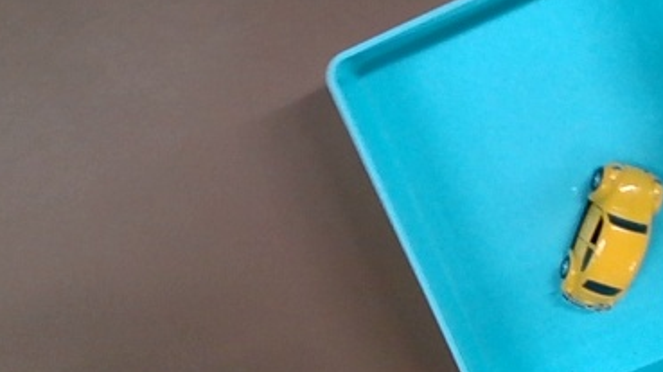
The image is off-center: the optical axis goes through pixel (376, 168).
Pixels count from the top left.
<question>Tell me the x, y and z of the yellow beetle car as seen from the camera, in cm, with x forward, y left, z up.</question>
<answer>(49.2, -17.7, -2.3)</answer>
